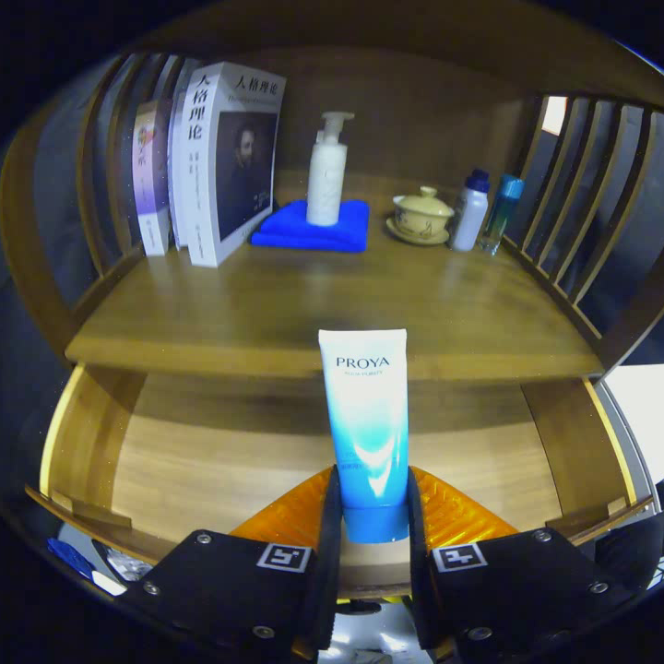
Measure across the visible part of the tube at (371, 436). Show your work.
True size ≈ 3.1 cm
Endpoints: (332, 438), (407, 436)
Apparent size = √((407 − 332)² + (438 − 436)²) = 75 px
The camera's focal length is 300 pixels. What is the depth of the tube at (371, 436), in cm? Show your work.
Distance = focal length × true size / apparent size = 300 × 3.1 / 75 = 12.4 cm
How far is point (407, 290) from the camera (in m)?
0.290
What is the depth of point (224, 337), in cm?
21.0
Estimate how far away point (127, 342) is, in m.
0.187
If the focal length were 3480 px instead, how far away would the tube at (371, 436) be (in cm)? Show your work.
Distance = focal length × true size / apparent size = 3480 × 3.1 / 75 = 143.8 cm
